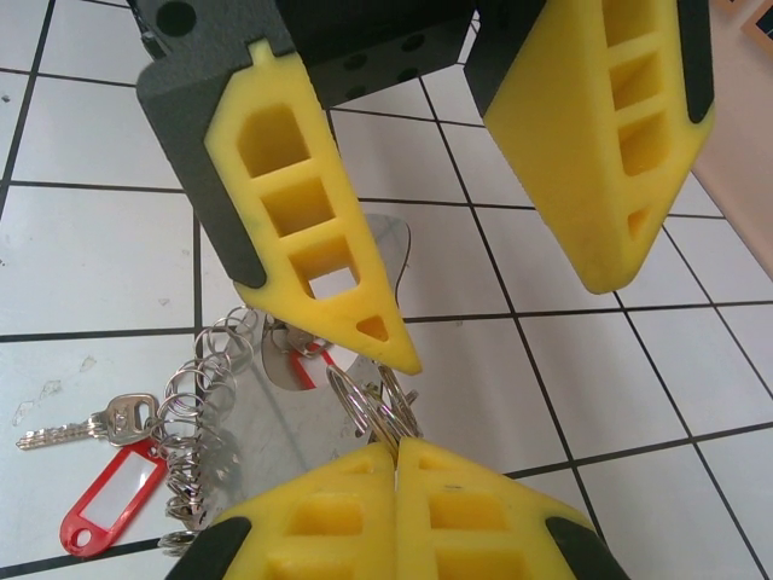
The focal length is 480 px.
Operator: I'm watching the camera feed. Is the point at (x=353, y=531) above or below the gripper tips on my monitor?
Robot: below
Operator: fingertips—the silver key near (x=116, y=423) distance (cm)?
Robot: 17.6 centimeters
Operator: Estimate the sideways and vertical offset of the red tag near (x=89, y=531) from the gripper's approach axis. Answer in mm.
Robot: left by 122 millimeters, down by 98 millimeters
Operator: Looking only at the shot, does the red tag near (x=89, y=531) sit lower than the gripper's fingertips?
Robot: yes
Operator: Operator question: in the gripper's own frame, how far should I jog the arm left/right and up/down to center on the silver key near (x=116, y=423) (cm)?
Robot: left by 12.5 centimeters, down by 7.6 centimeters
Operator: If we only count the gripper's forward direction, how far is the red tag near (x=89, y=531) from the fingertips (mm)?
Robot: 60 millimeters
